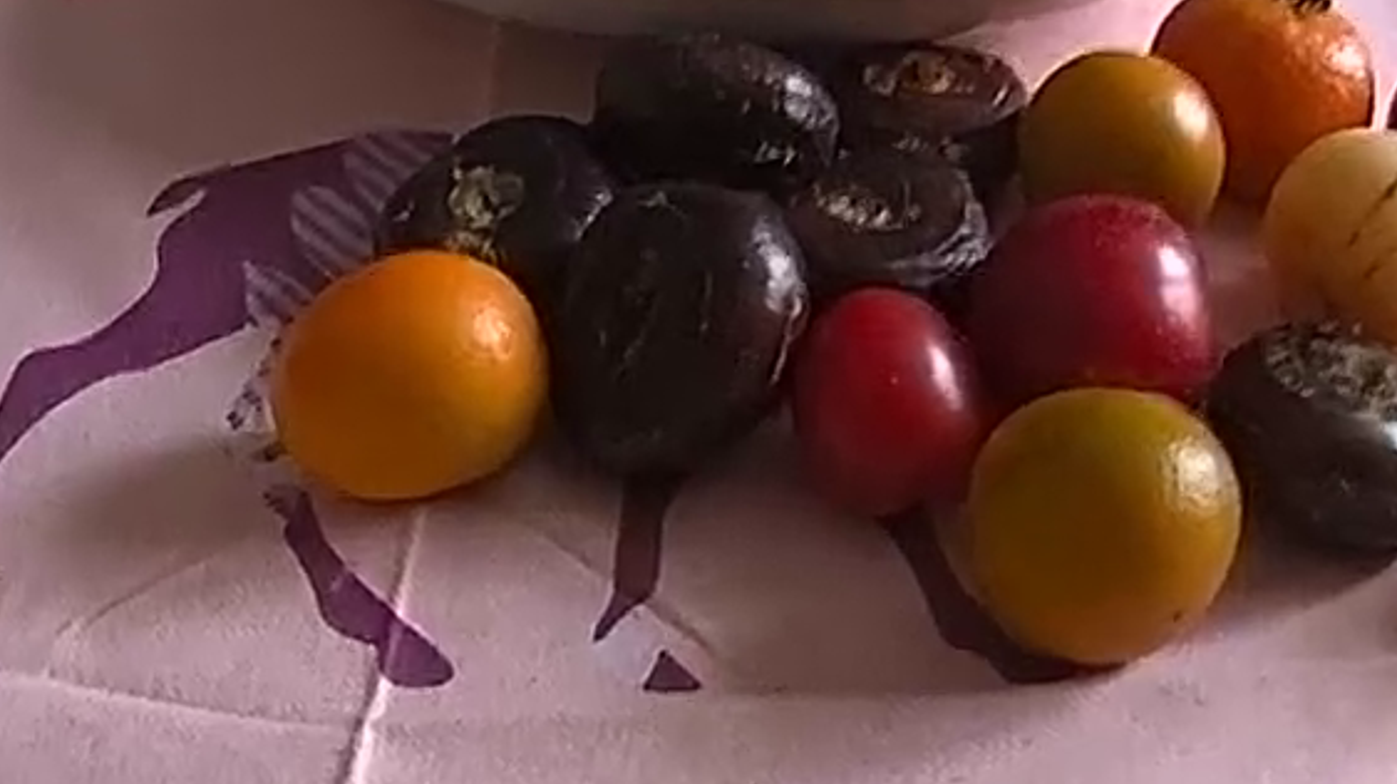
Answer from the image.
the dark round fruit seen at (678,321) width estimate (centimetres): 3.8
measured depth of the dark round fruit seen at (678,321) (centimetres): 21.6
